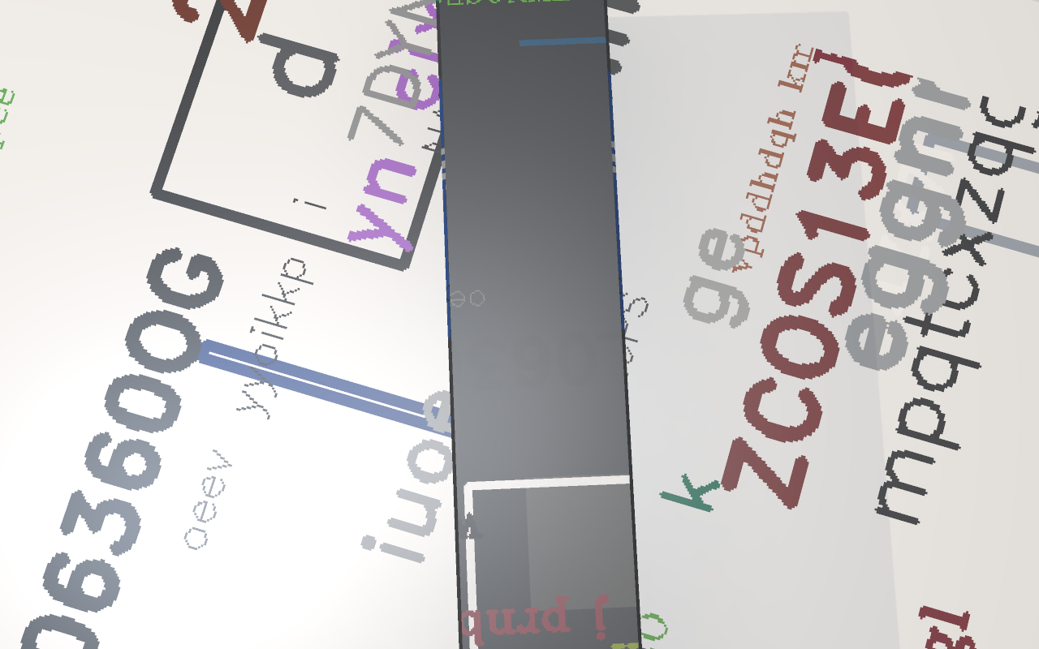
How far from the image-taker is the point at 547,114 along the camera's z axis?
1.328 ft

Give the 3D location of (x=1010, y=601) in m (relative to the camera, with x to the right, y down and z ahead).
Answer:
(0.118, 0.066, 0.428)

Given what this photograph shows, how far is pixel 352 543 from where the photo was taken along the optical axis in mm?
430

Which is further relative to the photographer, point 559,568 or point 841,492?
point 841,492

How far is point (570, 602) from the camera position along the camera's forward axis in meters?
0.385

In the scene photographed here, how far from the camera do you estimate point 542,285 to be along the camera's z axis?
1.305 ft

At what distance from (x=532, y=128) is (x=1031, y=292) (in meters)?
0.134

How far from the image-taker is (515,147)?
40.3cm

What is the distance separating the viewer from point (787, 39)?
0.454 meters

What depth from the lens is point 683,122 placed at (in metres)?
0.450

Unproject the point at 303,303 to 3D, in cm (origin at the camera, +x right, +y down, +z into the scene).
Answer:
(-5.3, -0.5, 44.1)

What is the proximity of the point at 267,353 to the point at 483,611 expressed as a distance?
0.308 feet

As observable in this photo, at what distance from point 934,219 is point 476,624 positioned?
0.515ft

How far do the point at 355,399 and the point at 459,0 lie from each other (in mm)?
100

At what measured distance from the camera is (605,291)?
1.304 ft

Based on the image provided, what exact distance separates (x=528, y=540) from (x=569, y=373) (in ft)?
0.124

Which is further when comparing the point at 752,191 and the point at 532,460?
the point at 752,191

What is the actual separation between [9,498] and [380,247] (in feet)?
0.355

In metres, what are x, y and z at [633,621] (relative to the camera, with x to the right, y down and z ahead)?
(0.024, 0.064, 0.384)

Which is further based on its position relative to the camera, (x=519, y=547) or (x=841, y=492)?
(x=841, y=492)

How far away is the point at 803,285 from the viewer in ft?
1.450
